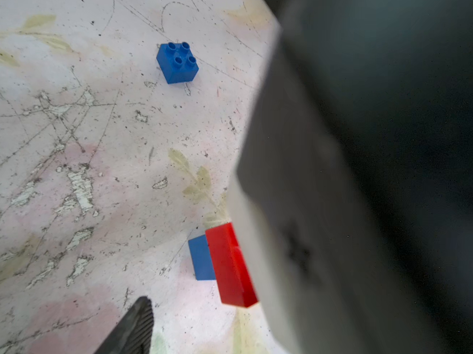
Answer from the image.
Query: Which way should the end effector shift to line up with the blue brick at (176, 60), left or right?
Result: left
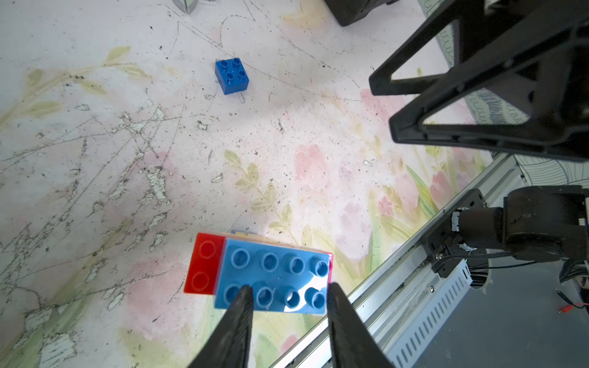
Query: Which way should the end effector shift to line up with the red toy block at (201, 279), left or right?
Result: left
